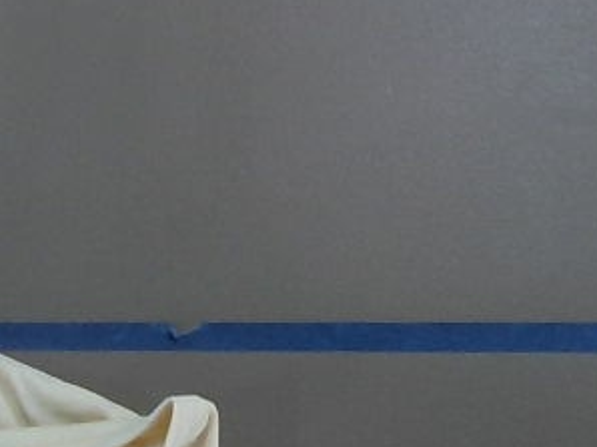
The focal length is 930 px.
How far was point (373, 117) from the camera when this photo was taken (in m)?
0.334

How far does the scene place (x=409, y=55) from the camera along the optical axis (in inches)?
13.35

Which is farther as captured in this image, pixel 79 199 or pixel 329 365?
pixel 79 199

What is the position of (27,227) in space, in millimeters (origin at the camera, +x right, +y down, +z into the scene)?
(-98, 1, 337)

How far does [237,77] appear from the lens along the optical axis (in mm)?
344

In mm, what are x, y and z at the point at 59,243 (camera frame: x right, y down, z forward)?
(-86, 7, 333)

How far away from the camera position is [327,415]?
1.003ft

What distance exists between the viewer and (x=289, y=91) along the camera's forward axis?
0.340 m

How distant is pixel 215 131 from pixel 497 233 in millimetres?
108

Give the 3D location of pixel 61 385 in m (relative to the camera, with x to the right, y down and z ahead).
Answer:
(-0.080, 0.055, 0.314)

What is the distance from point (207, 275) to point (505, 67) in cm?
13.1

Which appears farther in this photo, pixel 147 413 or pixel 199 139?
pixel 199 139

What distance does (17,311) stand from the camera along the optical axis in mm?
328

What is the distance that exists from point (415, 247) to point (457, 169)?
32 mm

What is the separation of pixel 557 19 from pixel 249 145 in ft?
0.401

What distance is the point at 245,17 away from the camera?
351mm

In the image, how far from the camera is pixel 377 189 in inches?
12.83

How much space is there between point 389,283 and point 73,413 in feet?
0.375

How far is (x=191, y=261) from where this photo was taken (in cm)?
32.6

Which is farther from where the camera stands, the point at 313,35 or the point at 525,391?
the point at 313,35

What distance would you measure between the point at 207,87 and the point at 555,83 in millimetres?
127
